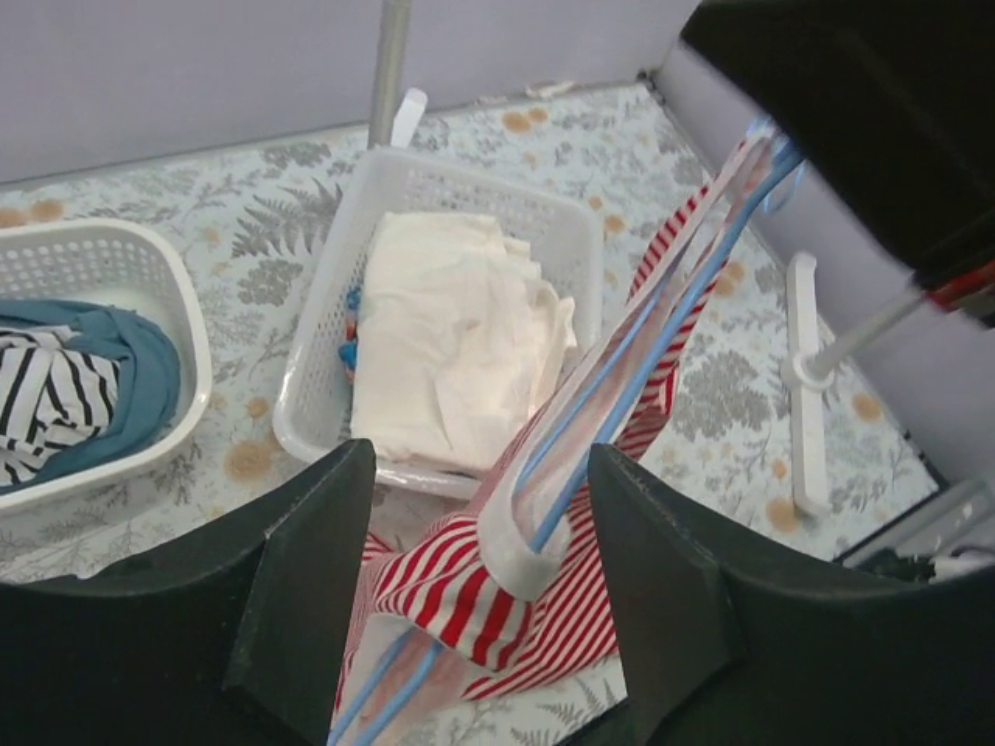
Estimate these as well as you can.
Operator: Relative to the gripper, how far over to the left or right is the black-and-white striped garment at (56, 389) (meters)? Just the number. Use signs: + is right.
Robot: -0.323
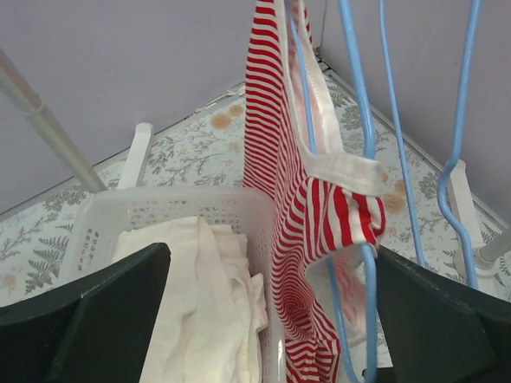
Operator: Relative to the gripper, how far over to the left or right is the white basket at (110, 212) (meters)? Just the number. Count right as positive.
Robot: -0.224
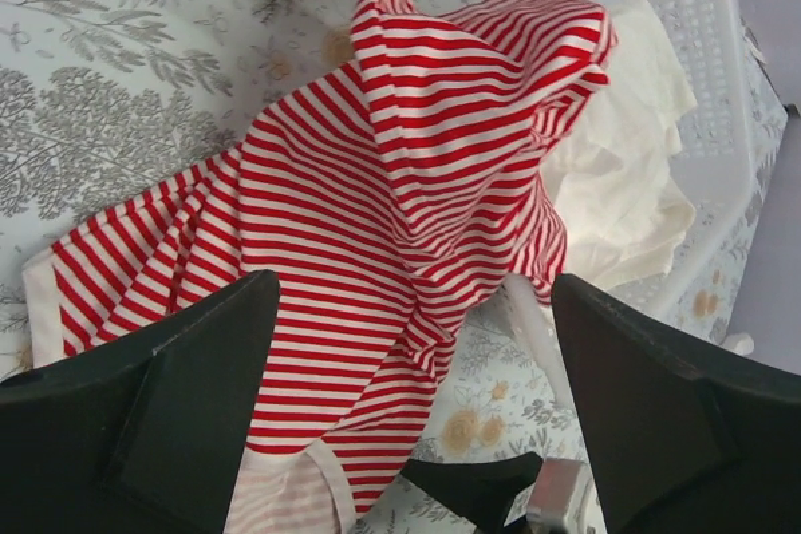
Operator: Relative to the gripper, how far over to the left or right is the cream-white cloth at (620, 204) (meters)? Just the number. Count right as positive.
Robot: +0.179
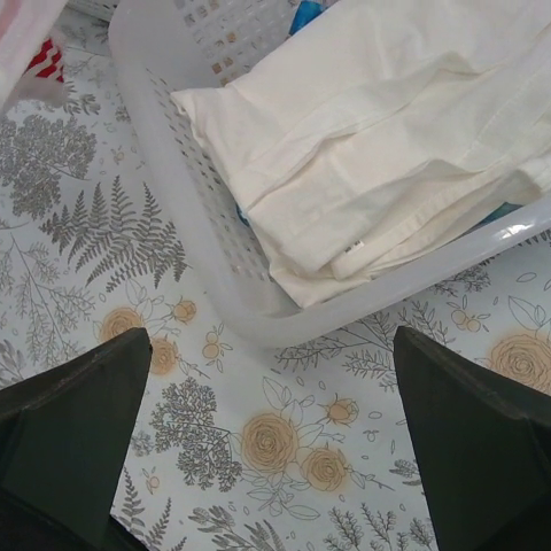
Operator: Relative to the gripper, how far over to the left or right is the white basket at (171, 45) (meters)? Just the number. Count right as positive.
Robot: -0.074
